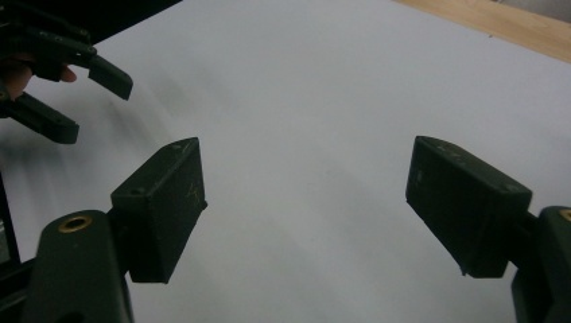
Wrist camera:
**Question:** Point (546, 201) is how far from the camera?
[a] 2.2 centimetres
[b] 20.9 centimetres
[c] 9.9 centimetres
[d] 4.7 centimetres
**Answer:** [b] 20.9 centimetres

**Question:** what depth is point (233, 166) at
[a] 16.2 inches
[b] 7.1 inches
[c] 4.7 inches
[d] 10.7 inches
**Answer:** [d] 10.7 inches

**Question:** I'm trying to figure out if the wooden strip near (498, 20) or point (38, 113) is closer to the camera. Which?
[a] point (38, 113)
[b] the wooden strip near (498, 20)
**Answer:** [a] point (38, 113)

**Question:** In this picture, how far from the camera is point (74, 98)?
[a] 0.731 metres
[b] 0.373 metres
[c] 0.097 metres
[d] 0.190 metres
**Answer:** [b] 0.373 metres

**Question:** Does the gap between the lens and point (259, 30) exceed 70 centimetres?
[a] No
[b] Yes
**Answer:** [a] No

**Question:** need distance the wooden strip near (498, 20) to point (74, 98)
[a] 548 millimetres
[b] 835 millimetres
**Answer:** [a] 548 millimetres

